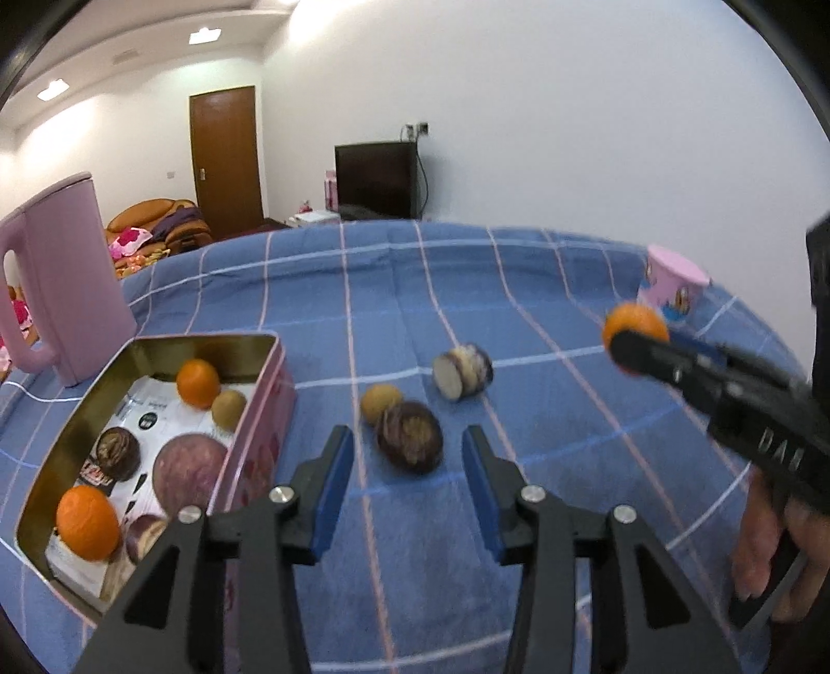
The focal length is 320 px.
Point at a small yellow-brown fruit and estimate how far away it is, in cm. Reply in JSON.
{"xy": [378, 396], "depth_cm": 18.9}
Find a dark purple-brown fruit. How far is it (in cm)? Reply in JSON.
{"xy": [410, 438], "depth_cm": 16.0}
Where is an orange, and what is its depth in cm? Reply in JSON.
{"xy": [197, 380], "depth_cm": 18.5}
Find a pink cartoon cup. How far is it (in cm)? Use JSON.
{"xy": [673, 284], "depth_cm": 28.2}
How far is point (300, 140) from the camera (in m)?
2.43
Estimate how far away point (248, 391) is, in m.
0.21
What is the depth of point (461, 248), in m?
0.35
